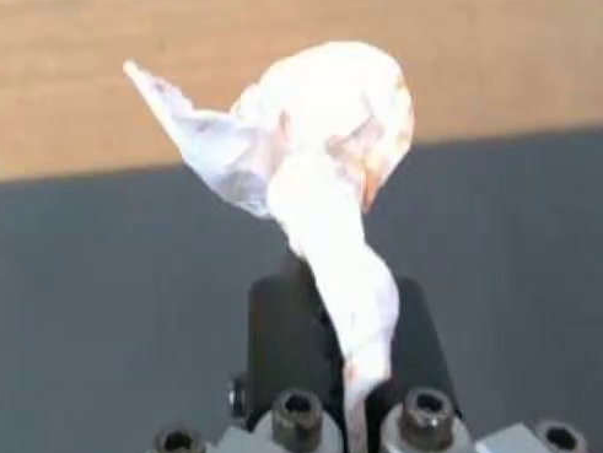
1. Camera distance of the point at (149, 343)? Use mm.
Seen from the camera, the point at (149, 343) lies at a depth of 194 mm.
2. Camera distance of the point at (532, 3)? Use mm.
Seen from the camera, the point at (532, 3) lies at a depth of 279 mm.
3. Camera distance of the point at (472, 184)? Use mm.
Seen from the camera, the point at (472, 184) lies at a depth of 216 mm.
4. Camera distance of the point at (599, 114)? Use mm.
Seen from the camera, the point at (599, 114) lies at a depth of 244 mm.
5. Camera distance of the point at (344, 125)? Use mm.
Seen from the camera, the point at (344, 125) lies at a depth of 131 mm.
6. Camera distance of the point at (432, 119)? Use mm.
Seen from the camera, the point at (432, 119) lies at a depth of 246 mm.
